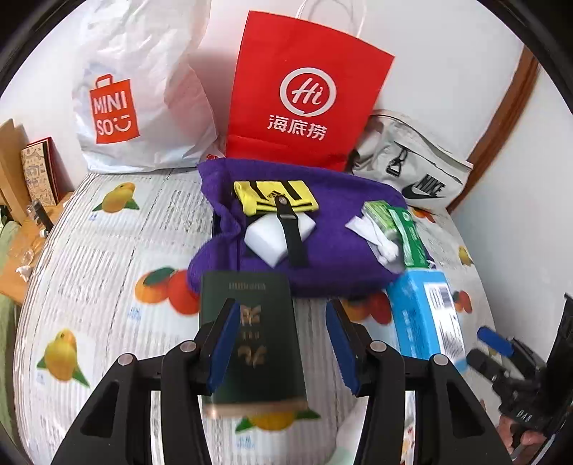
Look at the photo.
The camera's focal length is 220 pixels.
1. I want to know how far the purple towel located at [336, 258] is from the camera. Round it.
roughly 30 centimeters
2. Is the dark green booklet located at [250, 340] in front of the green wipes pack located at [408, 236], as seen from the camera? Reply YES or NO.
YES
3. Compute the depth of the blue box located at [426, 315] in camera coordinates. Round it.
roughly 21 centimeters
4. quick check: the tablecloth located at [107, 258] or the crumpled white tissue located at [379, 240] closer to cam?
the tablecloth
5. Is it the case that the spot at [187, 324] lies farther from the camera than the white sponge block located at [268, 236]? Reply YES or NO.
NO
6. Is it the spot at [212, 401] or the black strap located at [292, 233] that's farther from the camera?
the black strap located at [292, 233]
